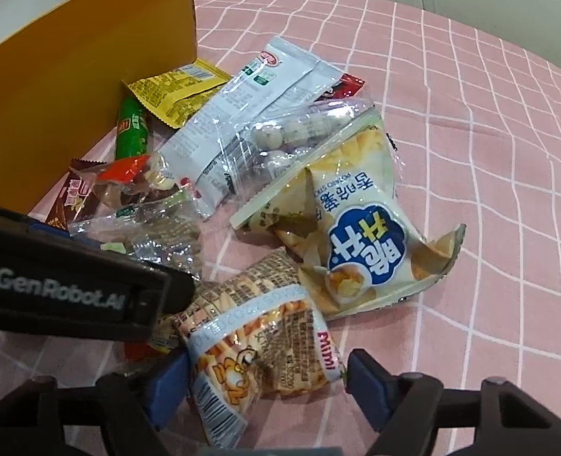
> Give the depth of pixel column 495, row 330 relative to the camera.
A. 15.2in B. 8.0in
B.
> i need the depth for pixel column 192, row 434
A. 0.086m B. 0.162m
B.
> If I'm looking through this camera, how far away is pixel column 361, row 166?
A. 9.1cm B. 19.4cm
B.
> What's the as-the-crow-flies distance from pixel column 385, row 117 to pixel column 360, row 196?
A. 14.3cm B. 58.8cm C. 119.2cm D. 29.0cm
A.
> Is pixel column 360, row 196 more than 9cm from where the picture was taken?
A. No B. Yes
B.
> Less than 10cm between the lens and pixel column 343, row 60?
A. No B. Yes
A.
